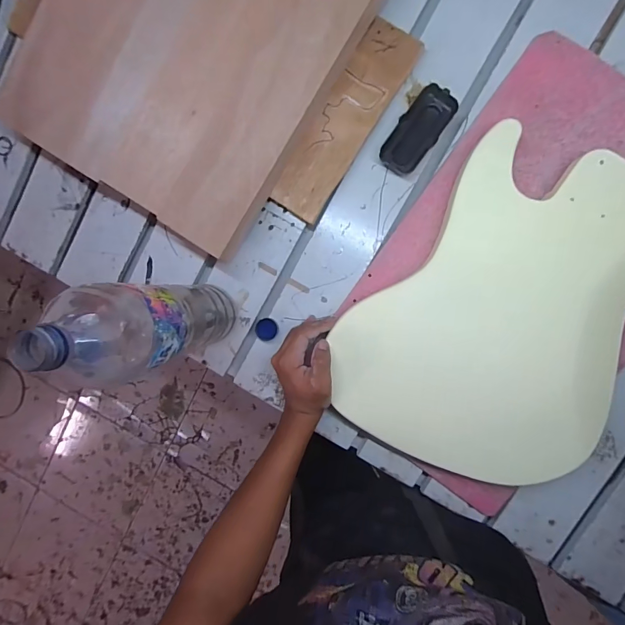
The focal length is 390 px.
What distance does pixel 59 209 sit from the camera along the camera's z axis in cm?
57.8

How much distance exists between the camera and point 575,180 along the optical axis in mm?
448

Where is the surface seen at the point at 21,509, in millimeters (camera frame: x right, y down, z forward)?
(-1123, 758, 1507)

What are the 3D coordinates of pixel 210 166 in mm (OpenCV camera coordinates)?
(-125, -179, 480)

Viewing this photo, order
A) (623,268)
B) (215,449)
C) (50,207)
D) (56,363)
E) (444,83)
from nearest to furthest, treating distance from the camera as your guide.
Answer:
1. (56,363)
2. (623,268)
3. (444,83)
4. (50,207)
5. (215,449)

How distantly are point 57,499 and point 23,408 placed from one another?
37.9 cm

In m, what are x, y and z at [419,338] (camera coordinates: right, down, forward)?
(0.139, 0.034, 0.507)

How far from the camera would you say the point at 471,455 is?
509mm

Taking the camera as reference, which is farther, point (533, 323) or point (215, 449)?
point (215, 449)

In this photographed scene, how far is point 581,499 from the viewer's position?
52.4 cm

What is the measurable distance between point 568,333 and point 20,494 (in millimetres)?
1905

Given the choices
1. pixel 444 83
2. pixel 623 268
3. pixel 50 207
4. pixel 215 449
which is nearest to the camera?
pixel 623 268

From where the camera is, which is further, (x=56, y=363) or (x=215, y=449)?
(x=215, y=449)

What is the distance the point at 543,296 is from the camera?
18.61 inches

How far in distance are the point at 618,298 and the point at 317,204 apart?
1.239 feet

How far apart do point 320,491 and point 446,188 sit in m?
0.462

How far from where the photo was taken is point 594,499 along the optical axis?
523 mm

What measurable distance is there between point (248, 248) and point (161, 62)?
0.809 ft

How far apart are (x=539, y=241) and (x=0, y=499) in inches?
78.76

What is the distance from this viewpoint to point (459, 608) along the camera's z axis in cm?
32.7

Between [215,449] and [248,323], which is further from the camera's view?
[215,449]

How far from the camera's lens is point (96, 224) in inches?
22.72

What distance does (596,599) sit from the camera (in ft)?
1.777
